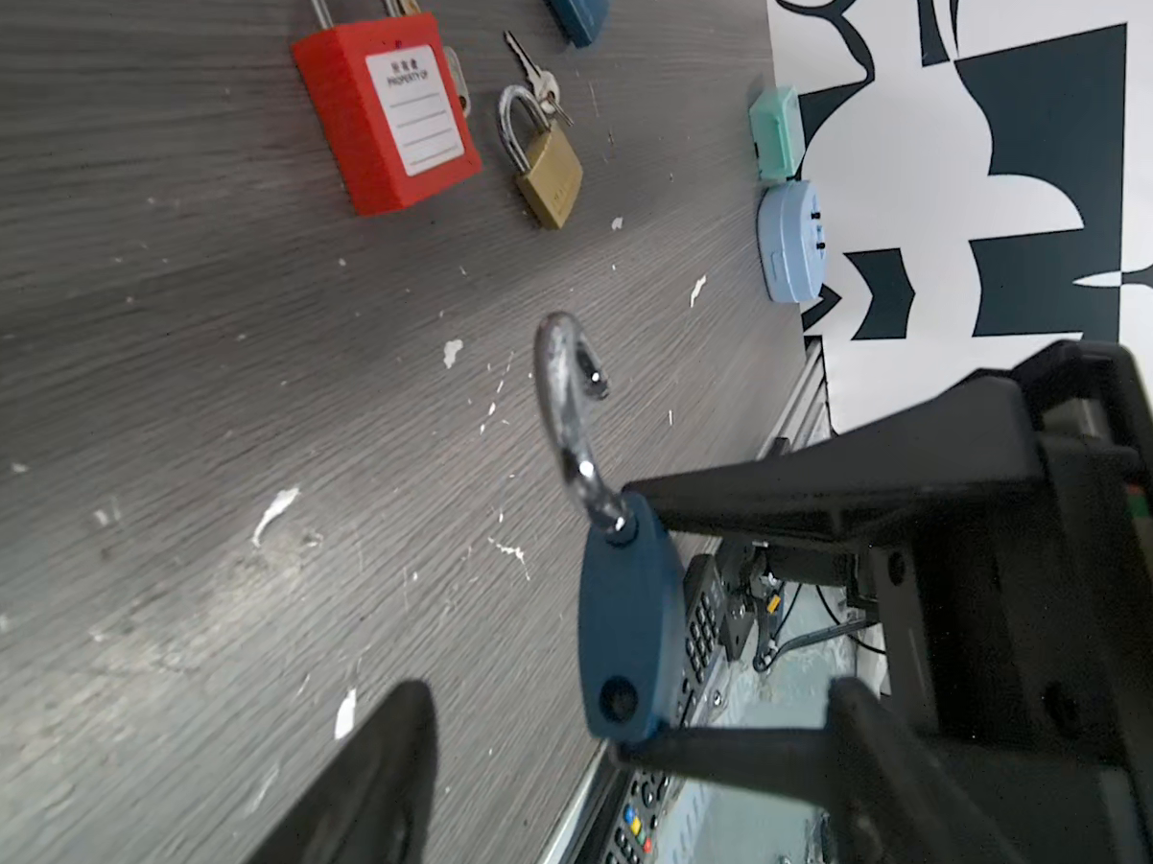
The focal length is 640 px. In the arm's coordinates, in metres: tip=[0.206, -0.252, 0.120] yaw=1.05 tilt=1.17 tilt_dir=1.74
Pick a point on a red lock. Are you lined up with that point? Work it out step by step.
Red lock: at (388, 122)
Spot straight below the gripper: (190, 634)
Gap right in the image ≈ 0.027 m
Gap up in the image ≈ 0.122 m
Image right, in the arm's axes = (cos(yaw), sin(yaw)) = (cos(1.05), sin(1.05)) = (0.498, 0.867)
Image up, in the arm's axes = (-sin(yaw), cos(yaw)) = (-0.867, 0.498)
Move = gap right · image right + gap up · image up = 0.027 · (0.498, 0.867) + 0.122 · (-0.867, 0.498) = (-0.092, 0.084) m
Target = tip + move = (0.206, -0.252) + (-0.092, 0.084) = (0.114, -0.168) m
Length of the move = √((-0.092)² + 0.084²) = 0.125 m
Lined up (within 0.02 m)? 0.125 ≥ 0.02, so no
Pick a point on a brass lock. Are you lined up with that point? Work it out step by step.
Brass lock: at (549, 177)
Spot straight below the gripper: (190, 634)
Gap right in the image ≈ 0.117 m
Gap up in the image ≈ 0.143 m
Image right, in the arm's axes = (cos(yaw), sin(yaw)) = (cos(1.05), sin(1.05)) = (0.498, 0.867)
Image up, in the arm's axes = (-sin(yaw), cos(yaw)) = (-0.867, 0.498)
Move = gap right · image right + gap up · image up = 0.117 · (0.498, 0.867) + 0.143 · (-0.867, 0.498) = (-0.066, 0.173) m
Target = tip + move = (0.206, -0.252) + (-0.066, 0.173) = (0.140, -0.079) m
Length of the move = √((-0.066)² + 0.173²) = 0.185 m
Lined up (within 0.02 m)? 0.185 ≥ 0.02, so no
